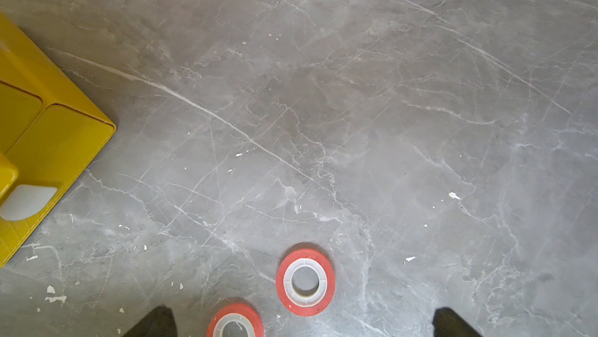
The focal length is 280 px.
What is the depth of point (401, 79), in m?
0.273
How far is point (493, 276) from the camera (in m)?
0.241
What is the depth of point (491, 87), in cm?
26.3
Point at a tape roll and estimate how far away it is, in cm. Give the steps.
Location: (301, 303)
Endpoints: (276, 282), (335, 282)
Apparent size = 335 - 276 = 59 px
Physical size ≈ 5.4 cm
Depth = focal length × physical size / apparent size = 280 × 5.4 / 59 = 25.6 cm
